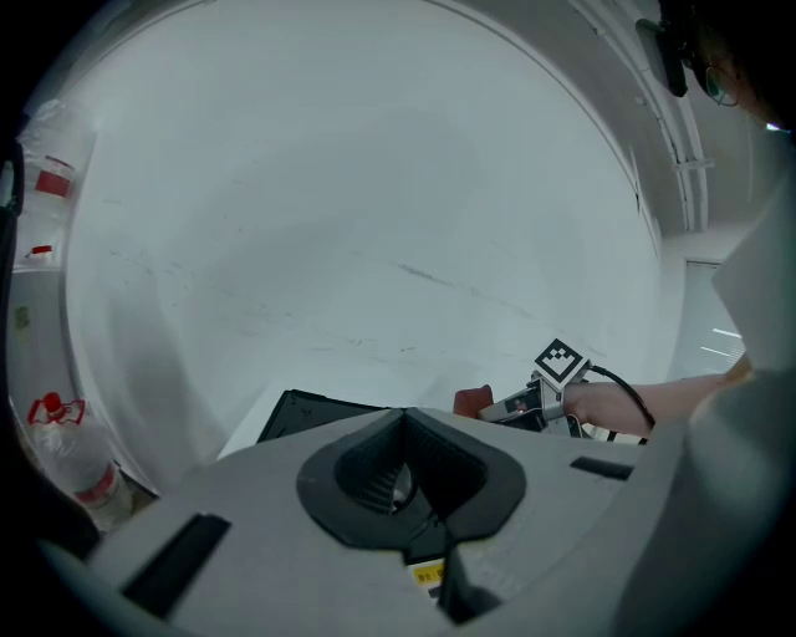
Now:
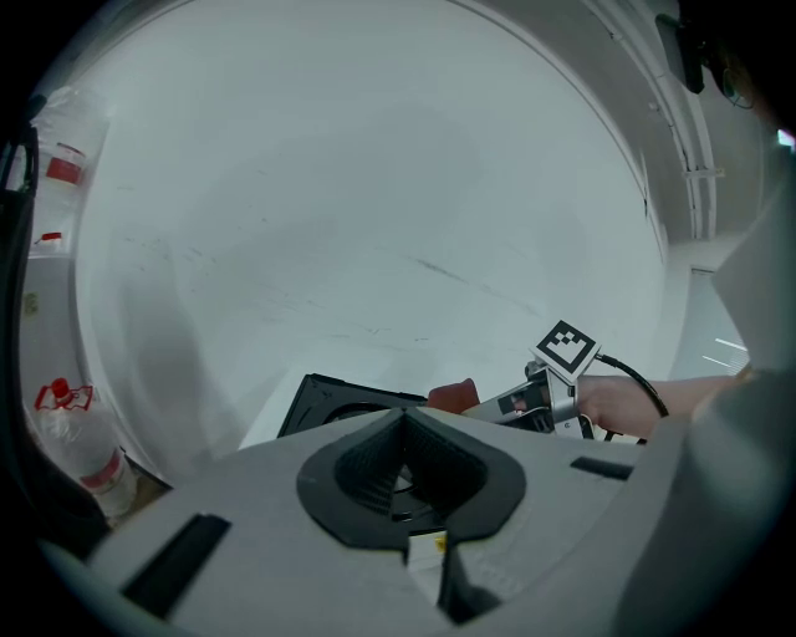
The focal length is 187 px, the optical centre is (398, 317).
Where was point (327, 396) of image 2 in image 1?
[306, 413]
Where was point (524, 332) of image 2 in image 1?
[516, 336]
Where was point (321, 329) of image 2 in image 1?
[301, 342]
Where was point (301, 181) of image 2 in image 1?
[276, 189]
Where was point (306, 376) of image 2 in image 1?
[285, 392]
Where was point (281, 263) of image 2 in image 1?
[258, 274]
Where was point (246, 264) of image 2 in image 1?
[224, 277]
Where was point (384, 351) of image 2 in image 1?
[368, 363]
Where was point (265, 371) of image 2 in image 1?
[247, 386]
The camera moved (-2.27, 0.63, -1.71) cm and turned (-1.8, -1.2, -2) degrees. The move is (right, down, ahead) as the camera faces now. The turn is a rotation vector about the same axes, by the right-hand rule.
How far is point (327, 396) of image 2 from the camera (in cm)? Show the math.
In image 1: (306, 413)
Lens distortion: too large to triangulate
Depth by eye ≈ 24.3 cm
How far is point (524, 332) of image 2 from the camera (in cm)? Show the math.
In image 1: (516, 336)
Lens distortion: too large to triangulate
Depth by eye ≈ 41.0 cm
